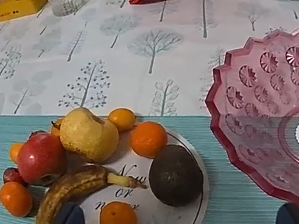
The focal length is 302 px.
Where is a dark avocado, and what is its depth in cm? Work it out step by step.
Position in the image: (177, 175)
Edge pixels: (150, 188), (198, 165)
Size in pixels = √((198 - 150)² + (188 - 165)²) = 53 px
True size ≈ 5.4 cm
Distance from the camera = focal length × true size / size in pixels = 302 × 5.4 / 53 = 30.8 cm
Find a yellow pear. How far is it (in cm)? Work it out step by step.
Position in the image: (89, 134)
Edge pixels: (60, 122), (117, 148)
Size in pixels = √((117 - 60)² + (148 - 122)²) = 63 px
True size ≈ 7.3 cm
Distance from the camera = focal length × true size / size in pixels = 302 × 7.3 / 63 = 35.0 cm
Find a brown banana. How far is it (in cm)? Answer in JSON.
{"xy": [75, 185], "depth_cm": 32.4}
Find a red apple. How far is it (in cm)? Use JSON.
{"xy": [41, 158], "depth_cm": 32.0}
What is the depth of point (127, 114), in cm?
38.7
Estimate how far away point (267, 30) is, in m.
0.512
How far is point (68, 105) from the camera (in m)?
0.446
